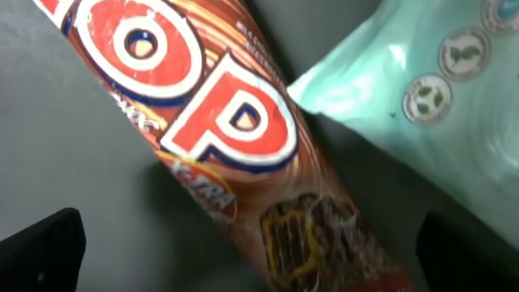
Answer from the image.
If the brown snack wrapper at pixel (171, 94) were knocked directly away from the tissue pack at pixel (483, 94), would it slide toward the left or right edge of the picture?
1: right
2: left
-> 2: left
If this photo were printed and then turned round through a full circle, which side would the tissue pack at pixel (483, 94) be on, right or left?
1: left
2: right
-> 2: right
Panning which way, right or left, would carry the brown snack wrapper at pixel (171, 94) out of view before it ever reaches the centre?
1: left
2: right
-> 2: right
